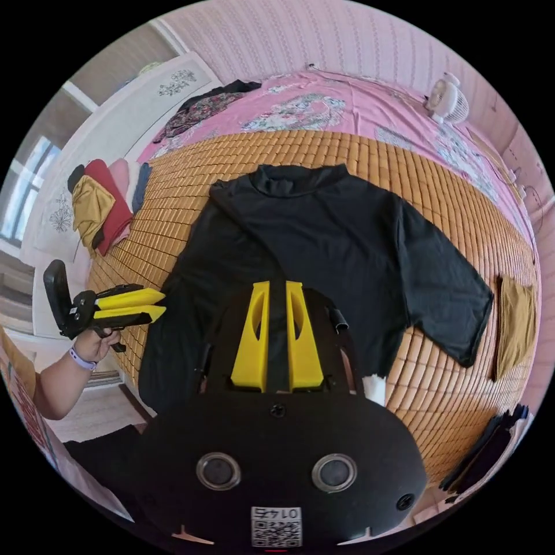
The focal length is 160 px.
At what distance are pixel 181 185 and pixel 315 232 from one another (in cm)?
47.5

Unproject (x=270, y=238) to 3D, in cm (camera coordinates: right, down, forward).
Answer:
(-1.6, -8.7, 30.5)

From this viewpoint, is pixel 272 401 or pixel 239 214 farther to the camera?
pixel 239 214

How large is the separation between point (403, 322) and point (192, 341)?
40.1cm

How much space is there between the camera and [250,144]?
398mm

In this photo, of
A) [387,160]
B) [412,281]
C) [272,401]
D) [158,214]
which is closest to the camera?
[272,401]

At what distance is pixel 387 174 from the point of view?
0.915 feet

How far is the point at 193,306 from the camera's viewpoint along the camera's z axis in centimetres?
31.0

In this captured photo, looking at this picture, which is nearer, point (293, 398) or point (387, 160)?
point (293, 398)

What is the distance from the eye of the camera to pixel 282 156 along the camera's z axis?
35.4 cm

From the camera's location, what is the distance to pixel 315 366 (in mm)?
63

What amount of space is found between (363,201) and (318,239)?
124mm

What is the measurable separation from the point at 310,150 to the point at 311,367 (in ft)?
1.568

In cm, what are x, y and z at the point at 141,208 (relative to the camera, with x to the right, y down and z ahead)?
(-55.4, -30.4, 47.5)

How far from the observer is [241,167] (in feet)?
1.236

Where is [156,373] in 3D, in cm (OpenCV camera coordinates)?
(-31.4, 23.0, 30.8)

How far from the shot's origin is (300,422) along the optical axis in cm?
4.0

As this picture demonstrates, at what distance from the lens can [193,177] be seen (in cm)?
41.8

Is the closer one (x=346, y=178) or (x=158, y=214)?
(x=346, y=178)

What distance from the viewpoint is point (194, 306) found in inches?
12.22

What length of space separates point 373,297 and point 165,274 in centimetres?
46.9

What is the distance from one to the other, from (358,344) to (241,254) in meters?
0.267

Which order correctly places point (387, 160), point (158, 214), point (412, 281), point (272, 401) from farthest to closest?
point (158, 214)
point (387, 160)
point (412, 281)
point (272, 401)
